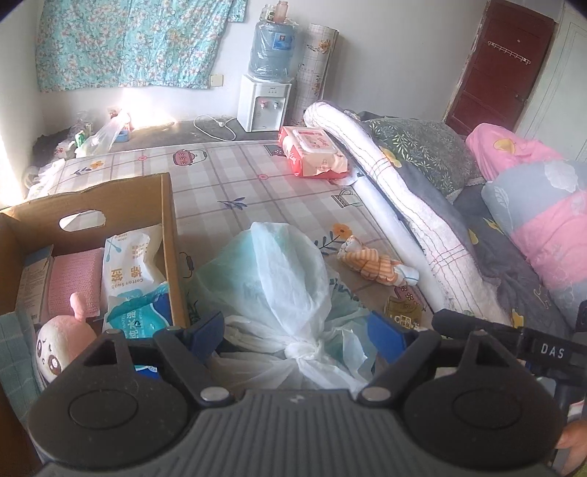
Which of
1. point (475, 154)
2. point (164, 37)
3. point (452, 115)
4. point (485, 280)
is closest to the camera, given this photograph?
point (485, 280)

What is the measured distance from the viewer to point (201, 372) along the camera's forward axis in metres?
0.069

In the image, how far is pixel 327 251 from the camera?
44.0cm

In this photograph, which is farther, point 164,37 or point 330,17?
point 330,17

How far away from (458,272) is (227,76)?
181.5 cm

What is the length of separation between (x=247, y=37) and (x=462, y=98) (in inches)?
86.54

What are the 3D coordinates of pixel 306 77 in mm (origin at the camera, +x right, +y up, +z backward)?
(68, 1172, -1596)

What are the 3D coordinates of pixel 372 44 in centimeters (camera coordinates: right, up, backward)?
(58.1, 158.5, -160.5)

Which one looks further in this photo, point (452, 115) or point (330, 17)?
point (452, 115)

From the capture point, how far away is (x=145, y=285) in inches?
11.29

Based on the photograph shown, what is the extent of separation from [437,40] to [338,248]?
8.365 feet

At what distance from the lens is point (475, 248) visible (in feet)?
1.541

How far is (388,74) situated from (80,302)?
2.462m

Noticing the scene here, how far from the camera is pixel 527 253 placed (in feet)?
1.605

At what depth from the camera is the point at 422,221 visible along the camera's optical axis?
0.466 meters

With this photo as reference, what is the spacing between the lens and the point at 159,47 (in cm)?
117.2

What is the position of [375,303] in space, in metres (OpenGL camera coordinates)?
(0.117, -0.079, -0.389)

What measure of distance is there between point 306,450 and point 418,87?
9.146 feet

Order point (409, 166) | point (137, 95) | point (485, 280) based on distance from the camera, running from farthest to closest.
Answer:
1. point (137, 95)
2. point (409, 166)
3. point (485, 280)

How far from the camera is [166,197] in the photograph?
0.279 m

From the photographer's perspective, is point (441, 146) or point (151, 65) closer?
point (441, 146)

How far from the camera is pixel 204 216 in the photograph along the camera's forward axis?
17.18 inches

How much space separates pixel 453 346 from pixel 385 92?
8.146 feet
